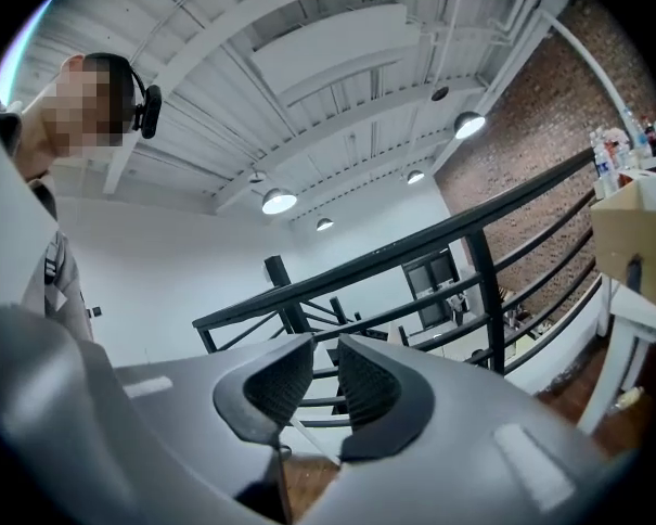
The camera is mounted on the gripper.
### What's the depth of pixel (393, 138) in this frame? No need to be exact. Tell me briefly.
10 feet, roughly.

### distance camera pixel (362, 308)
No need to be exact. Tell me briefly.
Approximately 19 feet.

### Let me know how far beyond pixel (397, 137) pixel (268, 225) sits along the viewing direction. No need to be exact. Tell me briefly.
Pixel (268, 225) sits 4 feet further back.

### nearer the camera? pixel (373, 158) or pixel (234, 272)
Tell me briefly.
Going with pixel (234, 272).

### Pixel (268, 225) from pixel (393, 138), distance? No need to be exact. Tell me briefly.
About 13 feet, straight-line.

